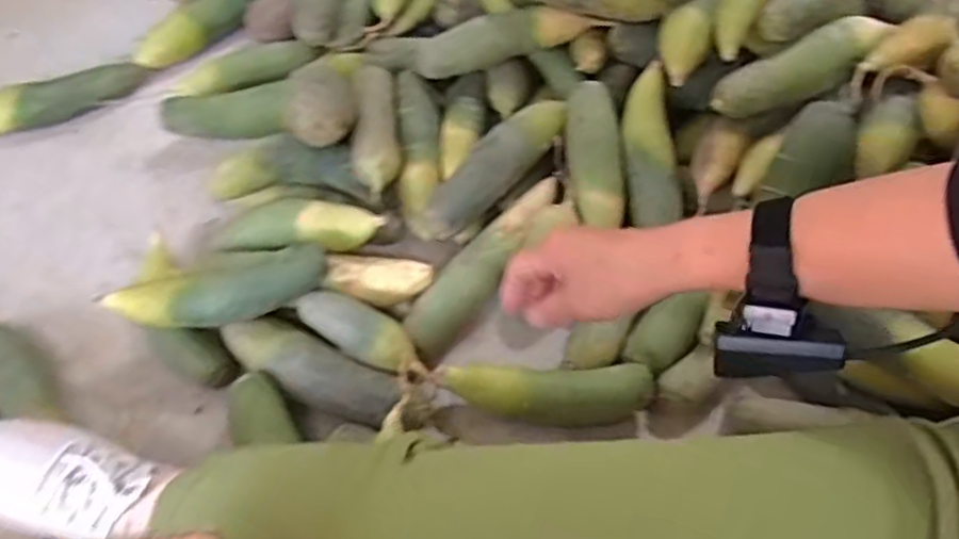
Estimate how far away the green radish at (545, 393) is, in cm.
73.5
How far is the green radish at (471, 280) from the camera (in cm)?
78.5
